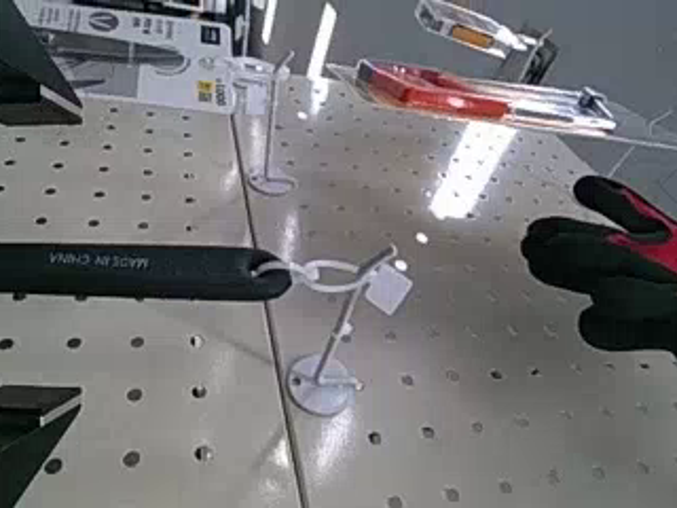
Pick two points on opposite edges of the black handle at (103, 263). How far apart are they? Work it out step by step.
Real size ≈ 1.5 cm
Opposite edges: (103, 246), (103, 295)
Size in pixels = 295 − 246 = 49 px
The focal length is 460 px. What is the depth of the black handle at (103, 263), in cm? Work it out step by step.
Distance = focal length × real size / size in pixels = 460 × 1.5 / 49 = 14.1 cm
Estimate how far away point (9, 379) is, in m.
0.198
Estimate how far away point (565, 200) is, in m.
0.444
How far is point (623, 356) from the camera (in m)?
0.299
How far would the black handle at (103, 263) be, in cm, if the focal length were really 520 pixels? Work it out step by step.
Distance = focal length × real size / size in pixels = 520 × 1.5 / 49 = 15.9 cm
